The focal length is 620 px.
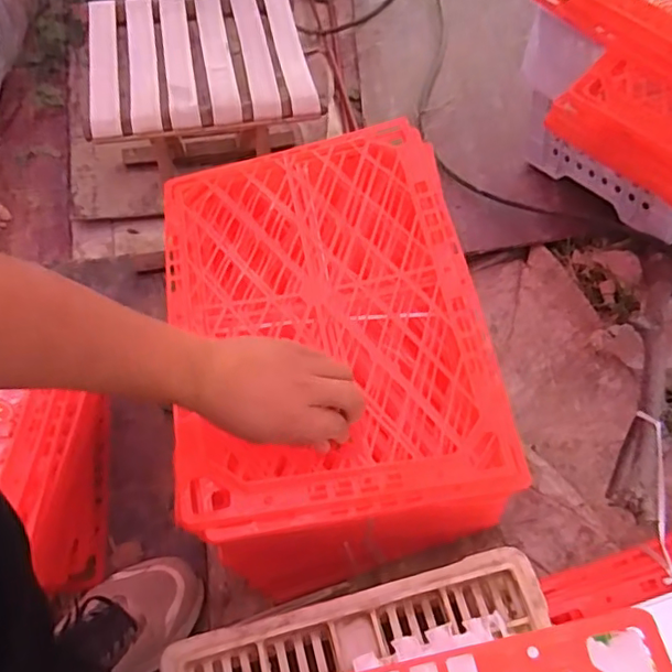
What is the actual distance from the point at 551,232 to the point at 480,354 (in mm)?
407

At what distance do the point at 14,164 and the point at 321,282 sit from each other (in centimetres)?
83.6

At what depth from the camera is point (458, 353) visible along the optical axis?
0.576 m

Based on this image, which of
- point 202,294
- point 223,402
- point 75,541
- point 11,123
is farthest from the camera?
point 11,123

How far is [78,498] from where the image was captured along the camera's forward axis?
2.425 feet

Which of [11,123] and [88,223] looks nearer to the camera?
[88,223]

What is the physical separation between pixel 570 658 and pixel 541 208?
0.716 metres

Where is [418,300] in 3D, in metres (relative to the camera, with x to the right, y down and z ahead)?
(0.084, -0.036, 0.636)

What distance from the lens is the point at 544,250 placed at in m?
0.914

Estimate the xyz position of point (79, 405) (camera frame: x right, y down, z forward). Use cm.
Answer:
(-29.9, 8.2, 71.6)

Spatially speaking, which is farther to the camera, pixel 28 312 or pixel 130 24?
pixel 130 24

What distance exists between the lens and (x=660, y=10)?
0.613 metres

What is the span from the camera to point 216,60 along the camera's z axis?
0.850m

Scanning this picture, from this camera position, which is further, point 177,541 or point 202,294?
point 177,541

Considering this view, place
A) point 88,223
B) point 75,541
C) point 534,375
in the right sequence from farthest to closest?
1. point 88,223
2. point 534,375
3. point 75,541

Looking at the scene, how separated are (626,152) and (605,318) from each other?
10.46 inches

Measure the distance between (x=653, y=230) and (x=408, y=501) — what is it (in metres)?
0.555

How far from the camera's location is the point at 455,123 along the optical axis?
1079 mm

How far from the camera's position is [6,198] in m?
1.113

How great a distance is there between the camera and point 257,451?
53.9 cm

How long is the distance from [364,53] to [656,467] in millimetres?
1002

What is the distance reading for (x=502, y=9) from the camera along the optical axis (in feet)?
3.993

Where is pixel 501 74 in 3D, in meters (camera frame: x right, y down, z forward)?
(0.284, -0.447, 1.095)
